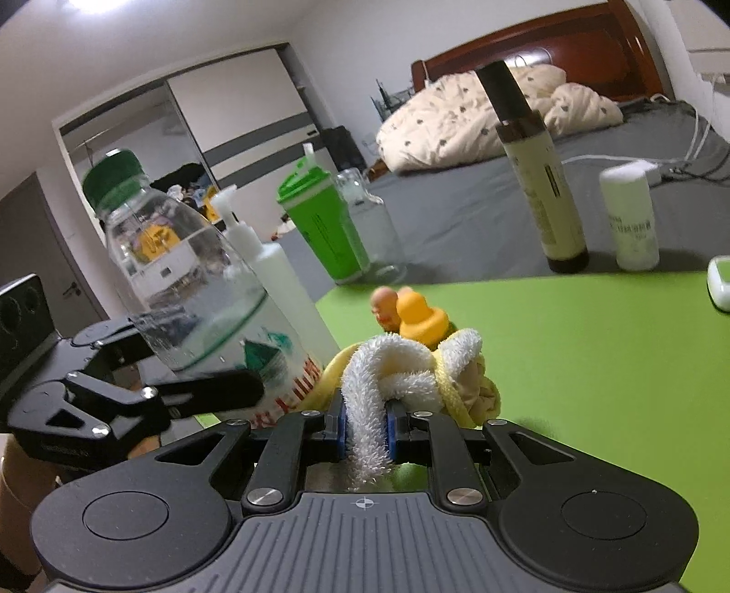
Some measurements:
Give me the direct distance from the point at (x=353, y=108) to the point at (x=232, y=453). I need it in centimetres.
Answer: 288.5 centimetres
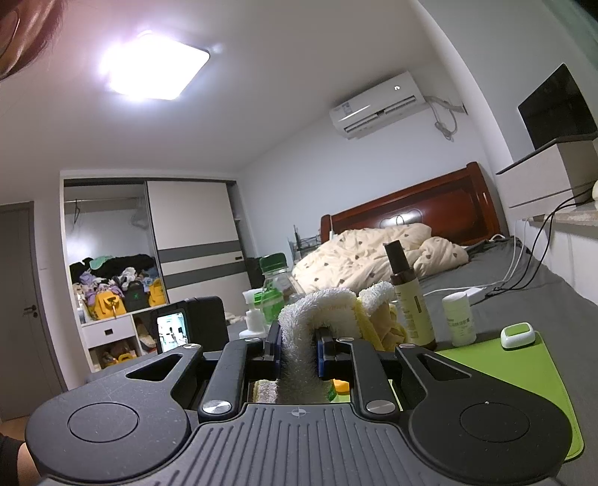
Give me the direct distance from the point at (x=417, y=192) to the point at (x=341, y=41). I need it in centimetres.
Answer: 125.3 centimetres
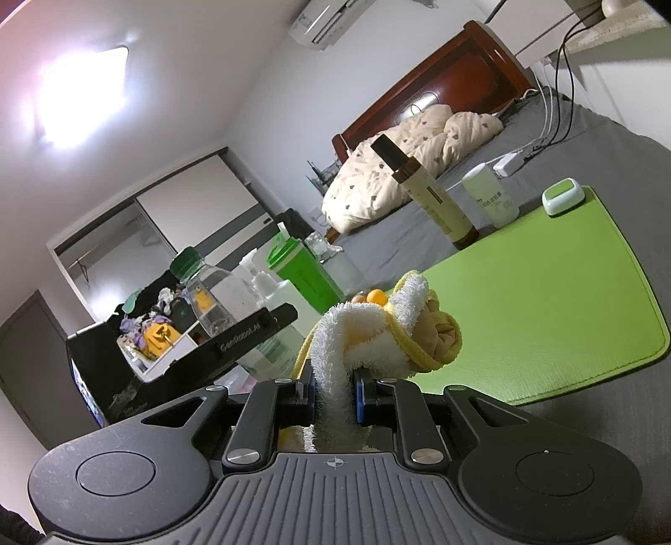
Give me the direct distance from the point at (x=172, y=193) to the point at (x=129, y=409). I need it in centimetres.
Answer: 283.2 centimetres
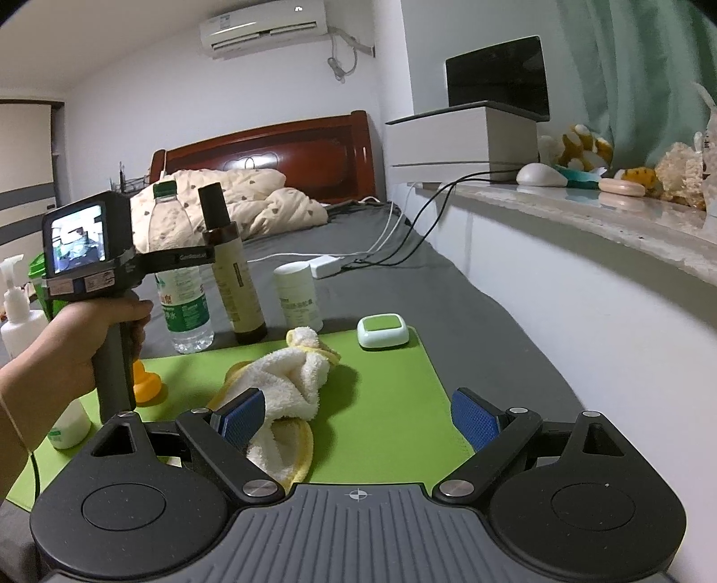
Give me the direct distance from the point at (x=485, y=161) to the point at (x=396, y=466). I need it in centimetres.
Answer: 48.1 centimetres
